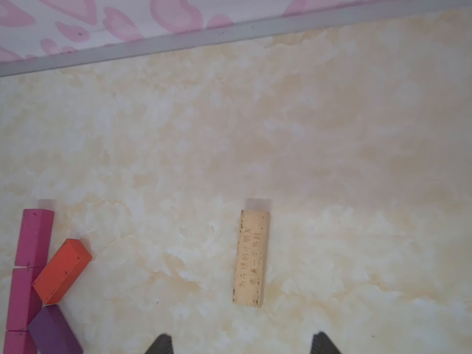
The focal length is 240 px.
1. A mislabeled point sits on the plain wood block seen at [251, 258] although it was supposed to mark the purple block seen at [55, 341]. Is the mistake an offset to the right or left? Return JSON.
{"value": "right"}
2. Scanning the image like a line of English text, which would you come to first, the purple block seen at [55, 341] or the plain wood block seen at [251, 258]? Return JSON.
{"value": "the purple block"}
